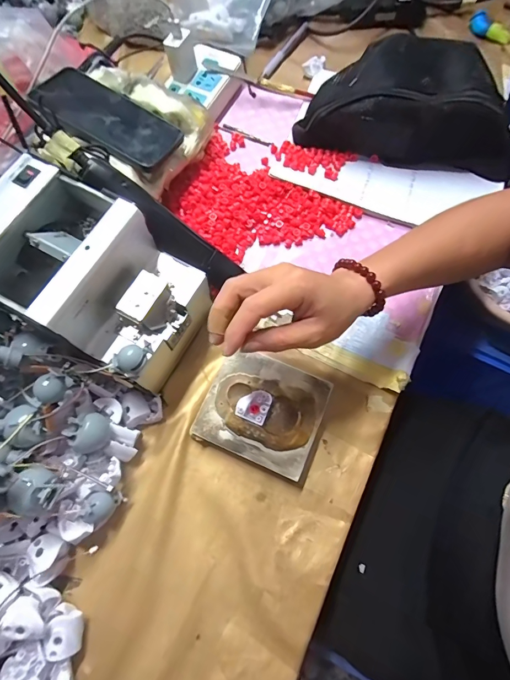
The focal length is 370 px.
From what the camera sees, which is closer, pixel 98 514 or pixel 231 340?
pixel 231 340

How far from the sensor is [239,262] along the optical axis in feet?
1.51

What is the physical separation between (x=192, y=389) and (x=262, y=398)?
8.2 centimetres

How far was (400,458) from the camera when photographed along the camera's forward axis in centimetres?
54.5

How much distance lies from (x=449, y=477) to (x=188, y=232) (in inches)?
19.19

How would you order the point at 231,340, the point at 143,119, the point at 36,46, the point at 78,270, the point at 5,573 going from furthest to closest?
the point at 36,46 > the point at 143,119 > the point at 5,573 > the point at 78,270 > the point at 231,340

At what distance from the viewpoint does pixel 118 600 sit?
33.9cm

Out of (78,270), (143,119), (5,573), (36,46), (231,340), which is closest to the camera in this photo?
(231,340)

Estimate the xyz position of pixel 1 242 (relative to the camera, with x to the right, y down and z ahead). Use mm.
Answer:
(-215, -83, 311)

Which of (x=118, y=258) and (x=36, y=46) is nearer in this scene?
(x=118, y=258)

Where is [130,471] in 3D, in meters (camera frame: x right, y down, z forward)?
(-0.128, 0.135, 0.375)

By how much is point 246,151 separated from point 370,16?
1.317 ft

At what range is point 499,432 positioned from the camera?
1.693 feet

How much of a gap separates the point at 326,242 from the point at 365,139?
164 mm

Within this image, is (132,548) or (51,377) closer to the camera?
(51,377)

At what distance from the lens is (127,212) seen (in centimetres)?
30.9

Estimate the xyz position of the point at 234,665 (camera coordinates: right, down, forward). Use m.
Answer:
(-0.019, 0.289, 0.326)

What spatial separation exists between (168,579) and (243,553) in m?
0.07

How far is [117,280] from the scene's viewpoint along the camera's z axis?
34.5cm

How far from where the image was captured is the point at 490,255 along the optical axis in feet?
1.09

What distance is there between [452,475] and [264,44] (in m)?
0.75

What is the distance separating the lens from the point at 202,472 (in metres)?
0.37

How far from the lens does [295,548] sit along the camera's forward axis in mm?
355
